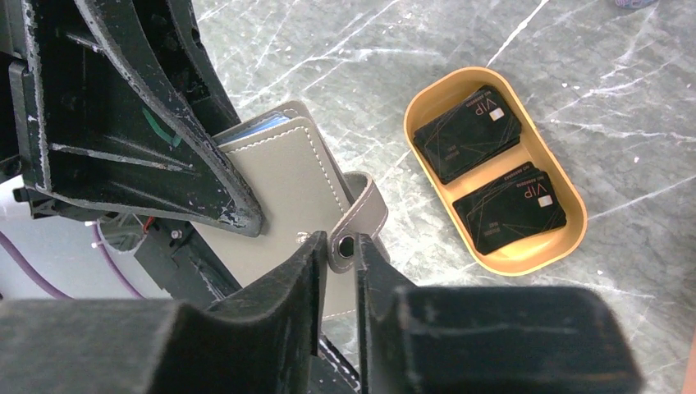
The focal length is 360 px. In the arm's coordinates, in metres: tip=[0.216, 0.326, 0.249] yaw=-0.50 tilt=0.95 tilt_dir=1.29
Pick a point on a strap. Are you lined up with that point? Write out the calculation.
Strap: at (364, 219)
Where the gripper would land if lowered vertically: (341, 239)
Error right in the image ~ 0.007 m
Error up in the image ~ 0.008 m
Image right, in the arm's axes = (cos(yaw), sin(yaw)) = (cos(-0.50), sin(-0.50)) = (0.878, -0.479)
Image up, in the arm's axes = (-sin(yaw), cos(yaw)) = (0.479, 0.878)
Move = error right * image right + error up * image up = 0.007 * (0.878, -0.479) + 0.008 * (0.479, 0.878) = (0.010, 0.004) m
New position = tip + move = (0.216, 0.326) + (0.010, 0.004) = (0.226, 0.330) m
Distance to move = sqrt(0.010**2 + 0.004**2) = 0.011 m
Lined up (within 0.02 m)? 0.011 < 0.02, so yes
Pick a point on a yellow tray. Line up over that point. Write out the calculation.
Yellow tray: at (533, 252)
Where the gripper would land if lowered vertically: (341, 239)
Error right in the image ~ 0.113 m
Error up in the image ~ -0.027 m
Image right, in the arm's axes = (cos(yaw), sin(yaw)) = (cos(-0.50), sin(-0.50)) = (0.878, -0.479)
Image up, in the arm's axes = (-sin(yaw), cos(yaw)) = (0.479, 0.878)
Move = error right * image right + error up * image up = 0.113 * (0.878, -0.479) + (-0.027) * (0.479, 0.878) = (0.086, -0.078) m
New position = tip + move = (0.216, 0.326) + (0.086, -0.078) = (0.302, 0.248) m
Distance to move = sqrt(0.086**2 + (-0.078)**2) = 0.116 m
Already lined up (within 0.02 m)? 0.116 >= 0.02, so no
